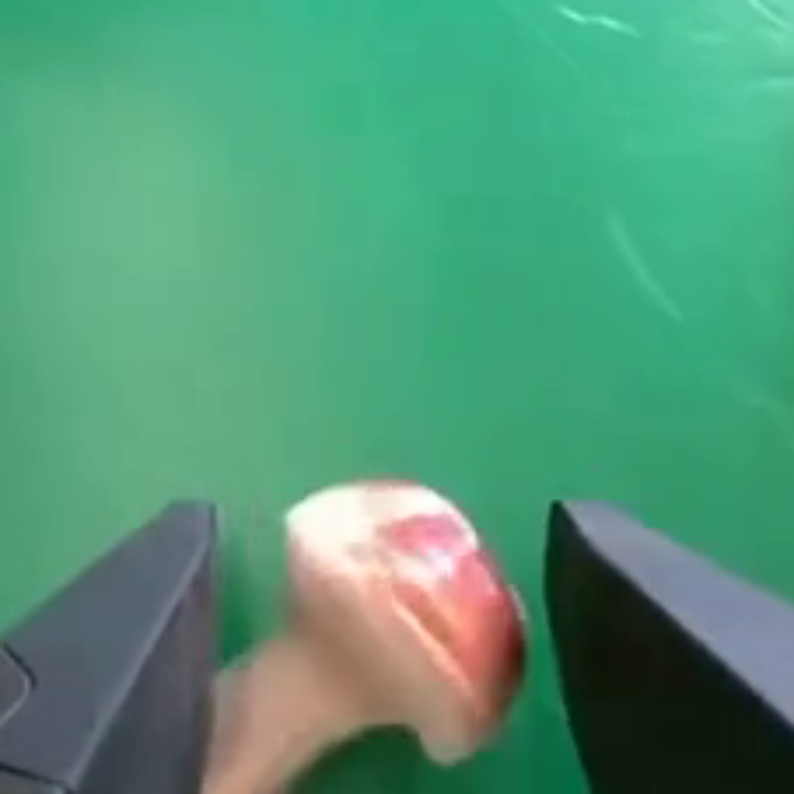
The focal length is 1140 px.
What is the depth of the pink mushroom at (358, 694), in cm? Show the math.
Real size: about 2.3 cm
Endpoints: (253, 651), (479, 745)
Apparent size = sqrt((479 - 253)^2 + (745 - 651)^2) = 245 px
Depth = focal length * real size / apparent size = 1140 * 2.3 / 245 = 10.7 cm
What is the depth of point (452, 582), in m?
0.10
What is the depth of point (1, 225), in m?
0.13
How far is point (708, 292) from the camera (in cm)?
13.0
